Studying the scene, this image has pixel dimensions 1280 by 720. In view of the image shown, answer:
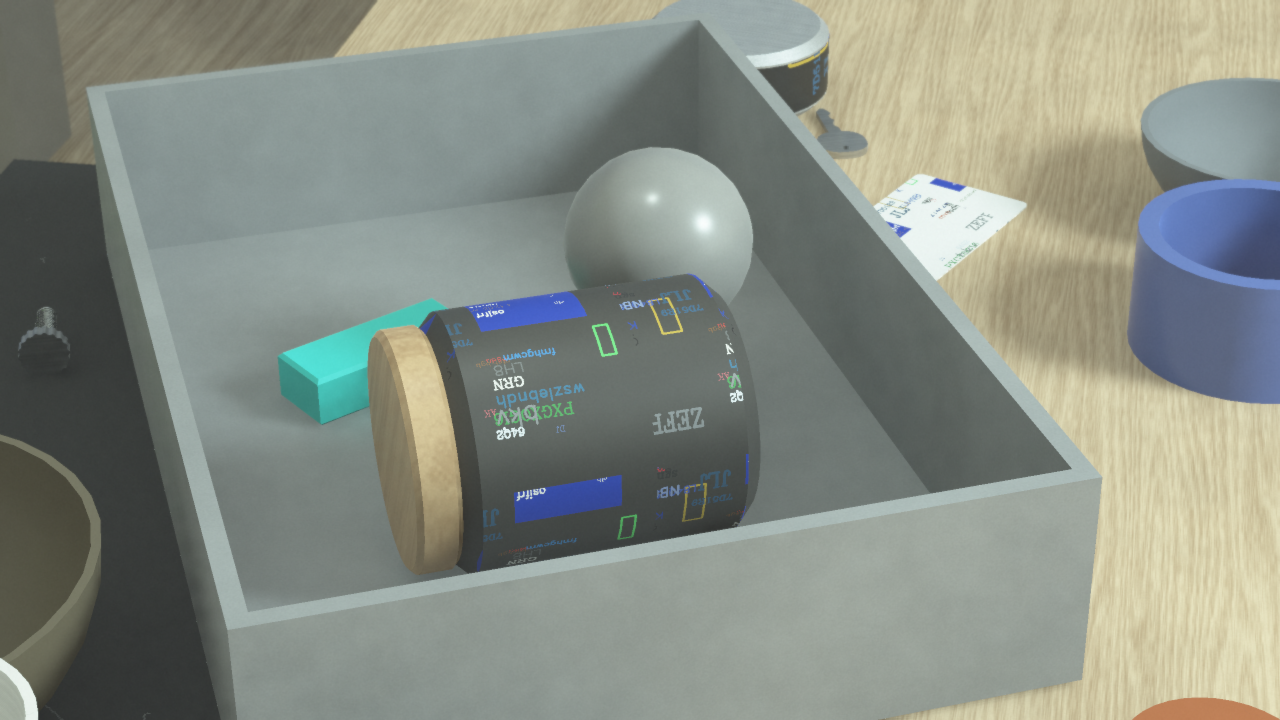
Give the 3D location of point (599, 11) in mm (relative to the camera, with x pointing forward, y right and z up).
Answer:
(1266, -20, 176)

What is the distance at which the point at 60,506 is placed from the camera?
0.782m

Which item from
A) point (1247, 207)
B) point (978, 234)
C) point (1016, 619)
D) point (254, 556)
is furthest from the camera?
point (978, 234)

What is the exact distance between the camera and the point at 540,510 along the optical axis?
0.787 metres

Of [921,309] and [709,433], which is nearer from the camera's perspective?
[709,433]

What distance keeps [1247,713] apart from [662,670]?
17.3cm

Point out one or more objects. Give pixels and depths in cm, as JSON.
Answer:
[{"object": "ball", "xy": [658, 223], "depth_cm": 85.5}, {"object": "jar", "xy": [563, 424], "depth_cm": 78.2}]

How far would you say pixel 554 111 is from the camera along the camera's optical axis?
105.5 centimetres

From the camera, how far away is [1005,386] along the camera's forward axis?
2.595 feet

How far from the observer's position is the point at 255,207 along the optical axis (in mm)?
1037

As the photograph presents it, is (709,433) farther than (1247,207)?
No

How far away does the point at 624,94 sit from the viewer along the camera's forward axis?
1061 mm

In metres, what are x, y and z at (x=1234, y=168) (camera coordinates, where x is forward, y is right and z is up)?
(1.086, 0.257, 0.083)

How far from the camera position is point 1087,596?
76.6 centimetres

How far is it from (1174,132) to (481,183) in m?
0.298

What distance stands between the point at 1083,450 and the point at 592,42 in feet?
0.924

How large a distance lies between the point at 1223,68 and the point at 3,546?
0.655 meters

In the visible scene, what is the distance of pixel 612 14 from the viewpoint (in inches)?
49.68
